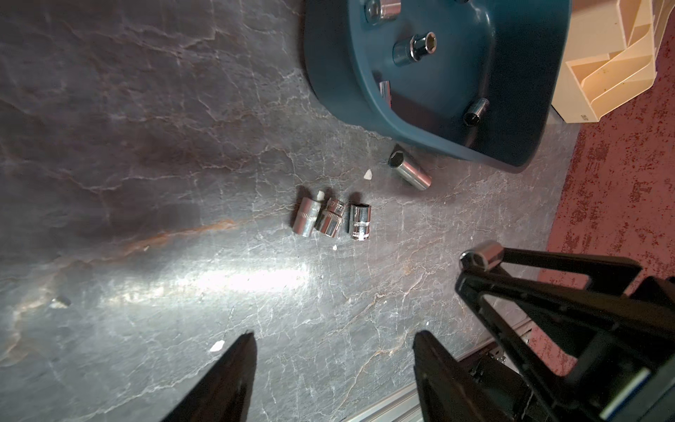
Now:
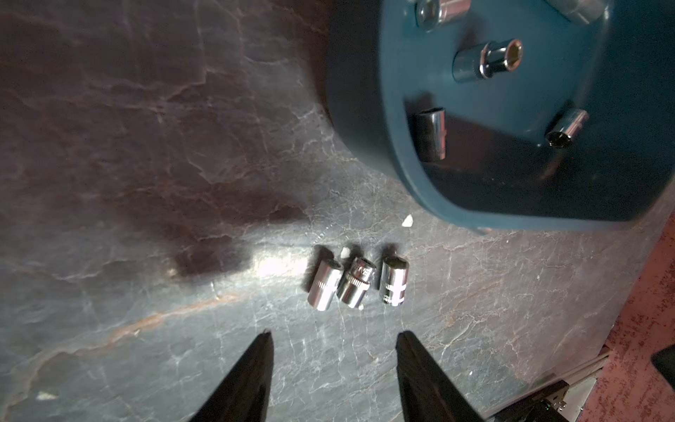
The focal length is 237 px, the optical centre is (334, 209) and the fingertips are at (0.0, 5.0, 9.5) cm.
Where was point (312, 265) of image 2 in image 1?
[295, 203]
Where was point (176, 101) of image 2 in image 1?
[192, 50]
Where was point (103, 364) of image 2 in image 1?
[114, 277]
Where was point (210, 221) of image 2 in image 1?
[214, 152]
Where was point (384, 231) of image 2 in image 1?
[350, 180]
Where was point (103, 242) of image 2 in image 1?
[124, 159]
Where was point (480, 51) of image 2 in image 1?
[409, 41]
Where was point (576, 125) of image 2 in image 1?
[482, 108]
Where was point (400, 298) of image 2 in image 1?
[366, 233]
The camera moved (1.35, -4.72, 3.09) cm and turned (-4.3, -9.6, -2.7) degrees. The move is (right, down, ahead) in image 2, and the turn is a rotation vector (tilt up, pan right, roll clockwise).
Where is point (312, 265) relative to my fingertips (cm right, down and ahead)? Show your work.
Match in image 1: (295, 203)
Lens distortion: small
Without the rotation = (295, 203) rotated by (4.3, 9.6, 2.7) degrees = (336, 184)
Shift in y = 184 − 265 = -81 px
Pixels from centre = 184 − 209 = -25 px
Depth = (focal length × move down − pixels from centre × move ahead) / shift = (237 × (-4.72) − (-25) × 3.09) / (-81) = (-1118.64 − (-77.25)) / (-81) = -1041.39 / (-81) = 12.9 cm
Right of the camera = (x − centre x) × depth / focal length = (312 − 334) × 12.9 / 237 = -1.2 cm
Down from the camera = (y − centre y) × depth / focal length = (265 − 209) × 12.9 / 237 = 3.0 cm
From the fingertips = (right, down, depth) − fingertips = (-1.2, 3.0, 12.9) − (0.0, 5.0, 9.5) = (-1.2, -2.0, 3.4) cm
Would closing now pinch that exact spot? no
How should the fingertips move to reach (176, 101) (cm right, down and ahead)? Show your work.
Match in image 1: (192, 50)
Lens distortion: small, but non-square pixels can throw off triangulation
Depth by eye ≈ 9.1 cm
Right of the camera ≈ -6.1 cm
Down from the camera ≈ -3.9 cm
From the fingertips = (right, down, depth) − fingertips = (-6.1, -3.9, 9.1) − (0.0, 5.0, 9.5) = (-6.1, -8.9, -0.4) cm
Would closing now pinch that exact spot? no
